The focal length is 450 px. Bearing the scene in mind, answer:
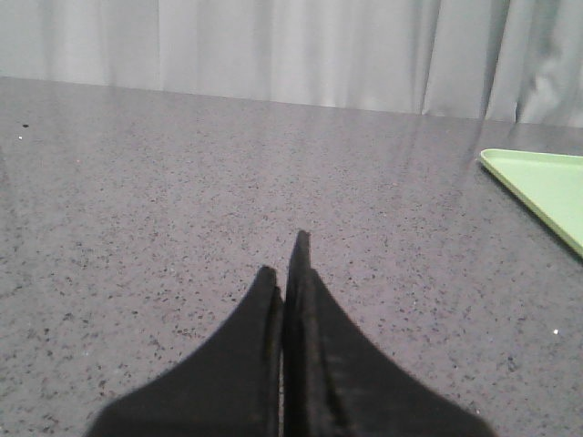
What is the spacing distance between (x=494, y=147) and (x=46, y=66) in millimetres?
699

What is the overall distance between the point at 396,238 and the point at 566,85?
1.917ft

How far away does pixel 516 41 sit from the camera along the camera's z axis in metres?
0.714

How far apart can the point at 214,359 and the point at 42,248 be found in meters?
0.269

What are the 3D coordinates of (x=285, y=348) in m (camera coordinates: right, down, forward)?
(-0.002, 0.036, 0.108)

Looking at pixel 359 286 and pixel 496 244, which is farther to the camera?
pixel 496 244

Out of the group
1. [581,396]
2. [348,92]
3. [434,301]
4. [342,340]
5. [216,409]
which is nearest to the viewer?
[216,409]

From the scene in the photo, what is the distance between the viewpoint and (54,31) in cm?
70.4

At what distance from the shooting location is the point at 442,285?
29.8cm

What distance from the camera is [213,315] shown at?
25.0 centimetres

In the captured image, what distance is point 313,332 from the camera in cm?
8.4

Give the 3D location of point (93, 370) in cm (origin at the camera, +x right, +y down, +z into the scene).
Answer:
(-9.2, 8.0, 20.9)

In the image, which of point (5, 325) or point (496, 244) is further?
point (496, 244)

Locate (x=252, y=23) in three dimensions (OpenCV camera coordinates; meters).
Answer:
(-0.062, -0.274, 0.701)

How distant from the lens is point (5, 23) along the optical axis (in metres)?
0.699

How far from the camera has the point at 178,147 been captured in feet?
1.638

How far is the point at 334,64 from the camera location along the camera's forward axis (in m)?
0.729

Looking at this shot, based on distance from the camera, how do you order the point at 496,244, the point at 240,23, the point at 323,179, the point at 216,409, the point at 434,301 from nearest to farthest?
1. the point at 216,409
2. the point at 434,301
3. the point at 496,244
4. the point at 323,179
5. the point at 240,23

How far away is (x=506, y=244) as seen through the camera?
35.9 cm

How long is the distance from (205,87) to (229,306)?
553 millimetres

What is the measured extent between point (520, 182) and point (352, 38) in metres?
0.359

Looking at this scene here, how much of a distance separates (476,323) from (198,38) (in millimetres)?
608

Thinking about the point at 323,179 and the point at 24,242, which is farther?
the point at 323,179
